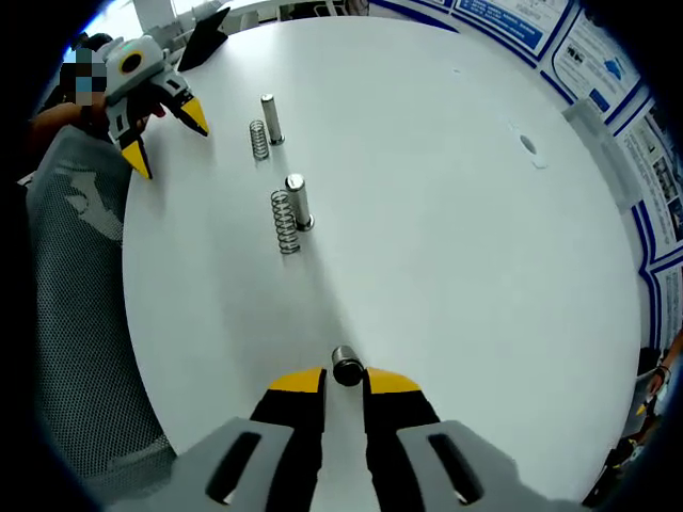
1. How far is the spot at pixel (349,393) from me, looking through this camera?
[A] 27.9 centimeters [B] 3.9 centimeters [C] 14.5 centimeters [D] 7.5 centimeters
C
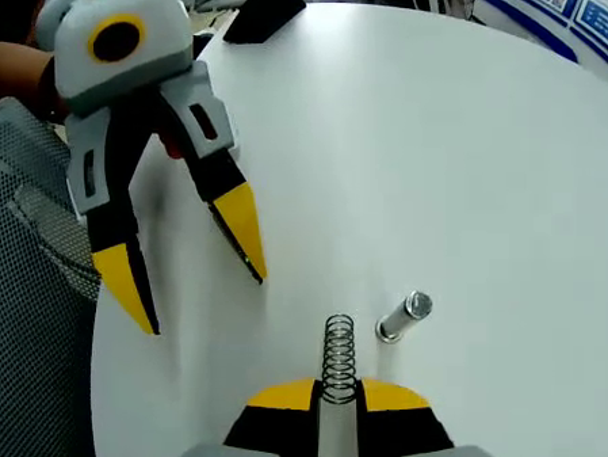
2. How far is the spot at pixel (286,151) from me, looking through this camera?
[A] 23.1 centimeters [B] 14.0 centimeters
A
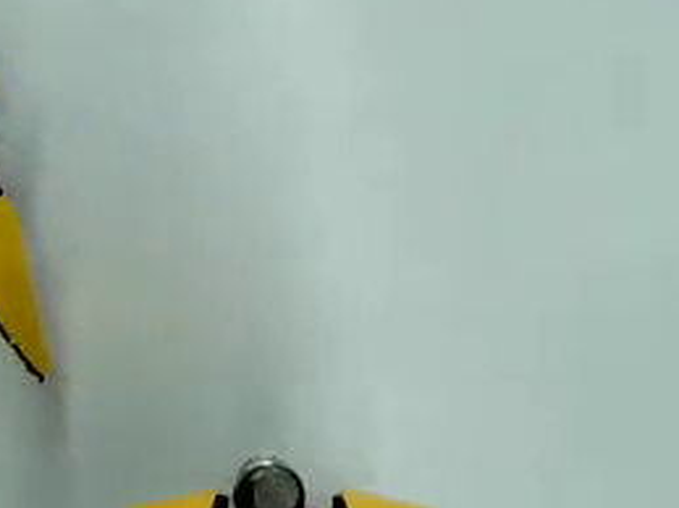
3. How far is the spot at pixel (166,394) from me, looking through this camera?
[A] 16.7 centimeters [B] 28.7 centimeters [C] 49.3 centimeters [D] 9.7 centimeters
A
